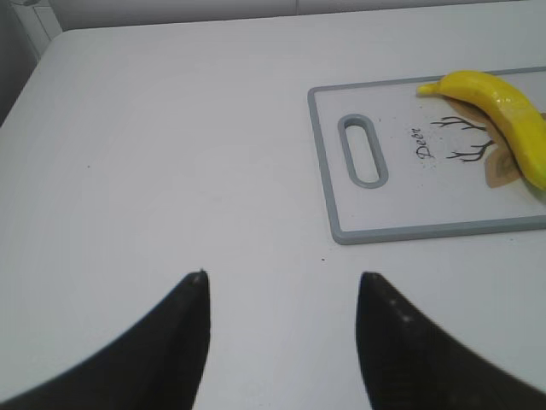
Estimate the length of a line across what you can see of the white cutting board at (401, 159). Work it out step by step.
True span: about 19.2 cm
Edges: (321, 167), (505, 151)
Span in the image = sqrt((505 - 321)^2 + (167 - 151)^2) = 185 px
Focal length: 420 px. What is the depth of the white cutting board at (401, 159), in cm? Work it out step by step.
Distance from the camera = focal length * true span / span in the image = 420 * 19.2 / 185 = 43.6 cm
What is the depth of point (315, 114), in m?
0.500
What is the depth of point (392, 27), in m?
0.617
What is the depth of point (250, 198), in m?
0.432
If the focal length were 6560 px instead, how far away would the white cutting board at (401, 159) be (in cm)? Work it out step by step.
Distance from the camera = focal length * true span / span in the image = 6560 * 19.2 / 185 = 680.8 cm
